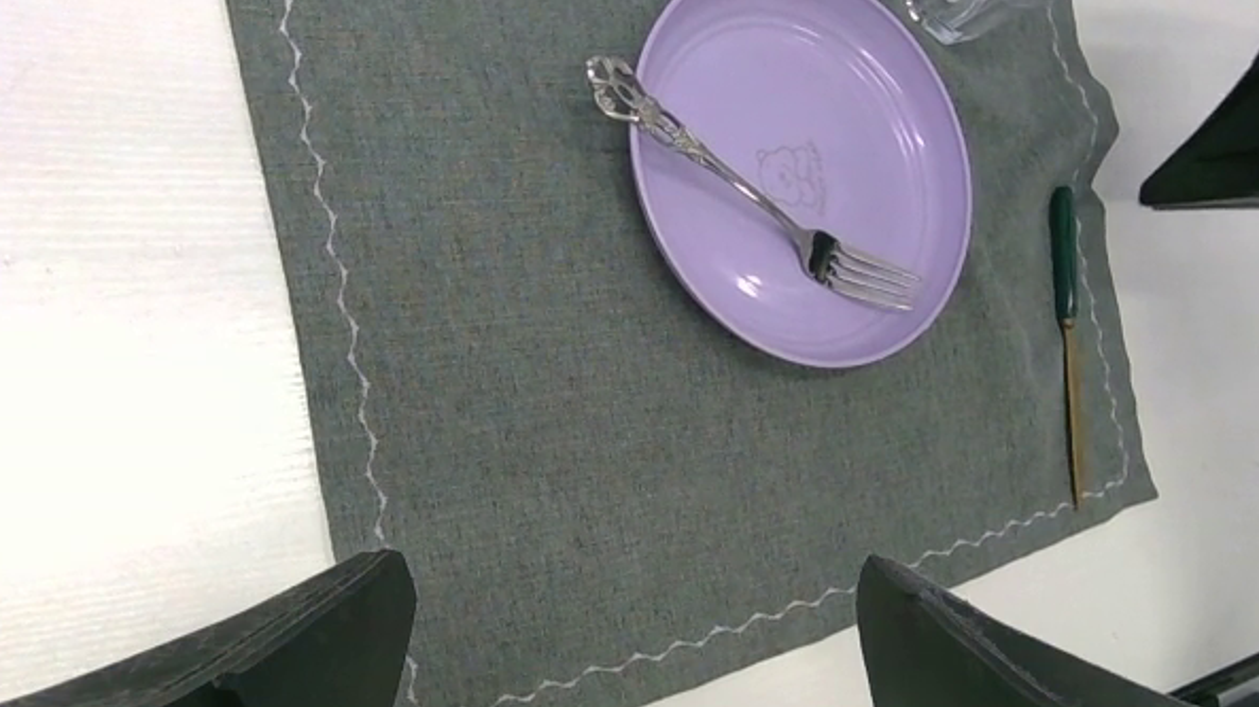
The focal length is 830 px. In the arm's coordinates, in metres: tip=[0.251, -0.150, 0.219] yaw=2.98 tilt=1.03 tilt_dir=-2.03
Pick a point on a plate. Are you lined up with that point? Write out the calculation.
Plate: at (797, 75)
Going straight down, the gripper lands at: (426, 547)
Error right in the picture ≈ 0.178 m
Error up in the picture ≈ 0.243 m
Picture right, in the arm's axes = (cos(yaw), sin(yaw)) = (cos(2.98), sin(2.98)) = (-0.987, 0.161)
Picture up, in the arm's axes = (-sin(yaw), cos(yaw)) = (-0.161, -0.987)
Move = error right × picture right + error up × picture up = 0.178 × (-0.987, 0.161) + 0.243 × (-0.161, -0.987) = (-0.215, -0.211) m
New position = tip + move = (0.251, -0.150) + (-0.215, -0.211) = (0.036, -0.361) m
Length of the move = √((-0.215)² + (-0.211)²) = 0.301 m
Lined up (within 0.02 m)? 0.301 ≥ 0.02, so no
